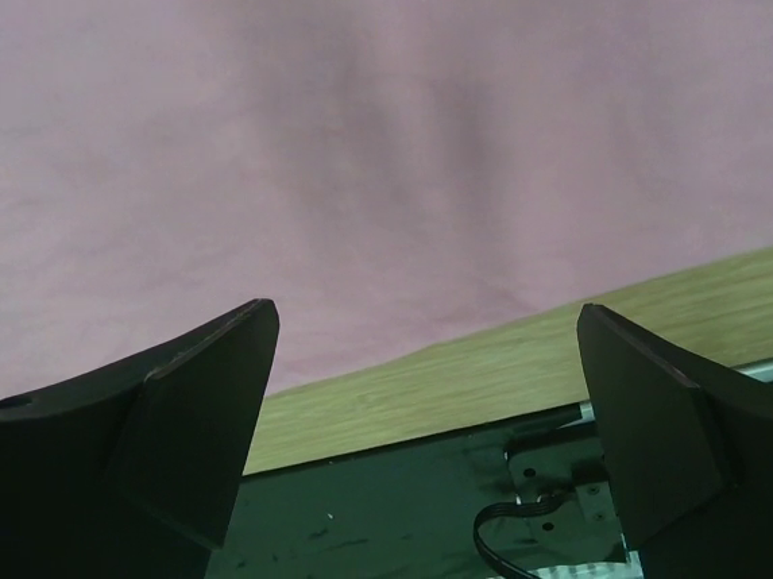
How far ahead of the fingertips is the shirt near <405, 134>, measured along the gripper's pointing direction?
Roughly 9.4 cm ahead of the tips.
how far is the shirt near <405, 134> off the gripper centerline, left or right?
Should be 0.9 cm left.
